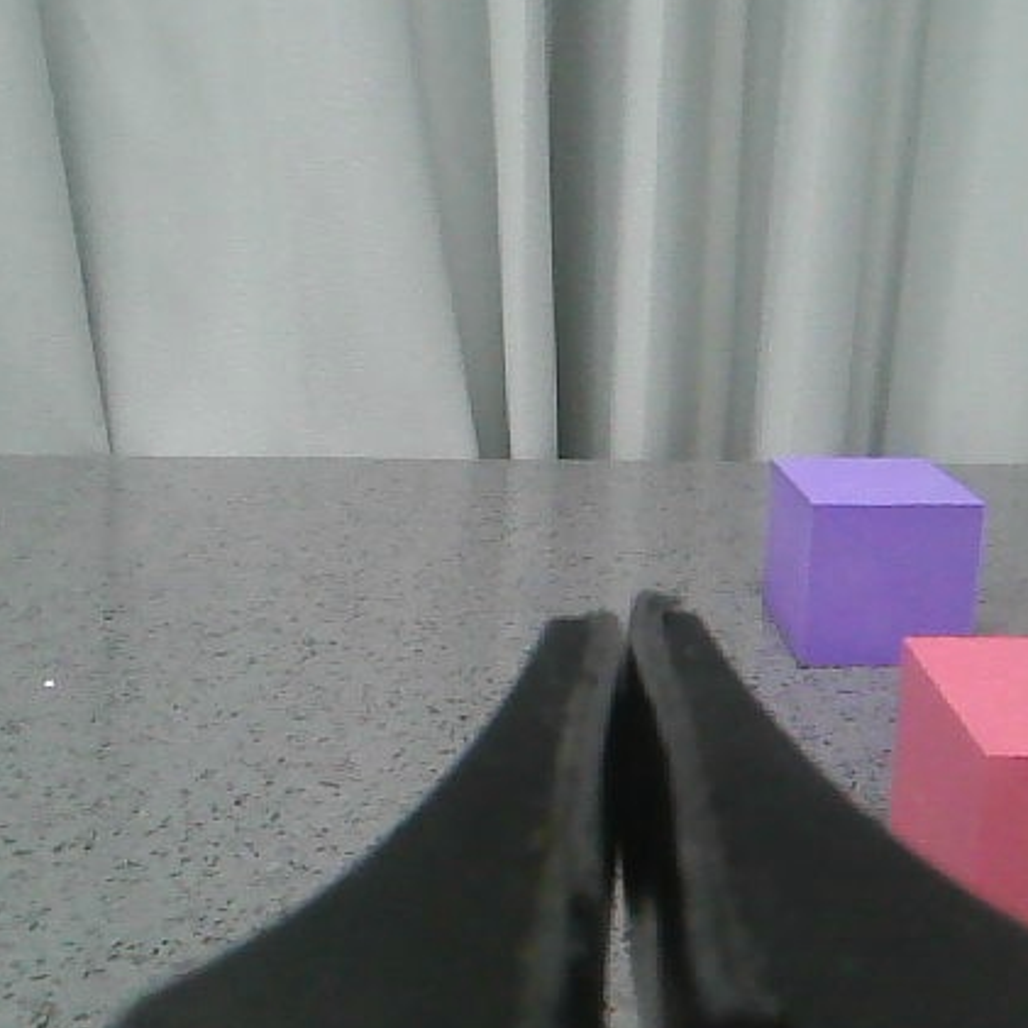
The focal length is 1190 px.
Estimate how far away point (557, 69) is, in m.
0.650
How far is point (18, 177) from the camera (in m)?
0.616
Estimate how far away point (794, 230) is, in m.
0.663
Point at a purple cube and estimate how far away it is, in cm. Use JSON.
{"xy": [875, 555], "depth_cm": 41.1}
